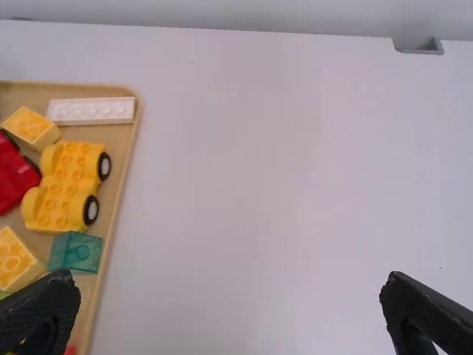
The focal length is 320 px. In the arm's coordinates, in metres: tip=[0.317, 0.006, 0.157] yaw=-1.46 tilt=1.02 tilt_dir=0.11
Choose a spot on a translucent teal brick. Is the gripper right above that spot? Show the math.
Translucent teal brick: pixel (76, 253)
Where the gripper would land: (228, 341)
Error right in the picture ≈ -0.133 m
Error up in the picture ≈ 0.065 m
Picture right, in the arm's axes = (cos(yaw), sin(yaw)) = (cos(-1.46), sin(-1.46)) = (0.111, -0.994)
Picture up, in the arm's axes = (-sin(yaw), cos(yaw)) = (0.994, 0.111)
Move = error right × picture right + error up × picture up = -0.133 × (0.111, -0.994) + 0.065 × (0.994, 0.111) = (0.050, 0.139) m
Target = tip + move = (0.317, 0.006) + (0.050, 0.139) = (0.367, 0.145) m
Length of the move = √(0.050² + 0.139²) = 0.148 m
Lined up (within 0.02 m)? 0.148 ≥ 0.02, so no
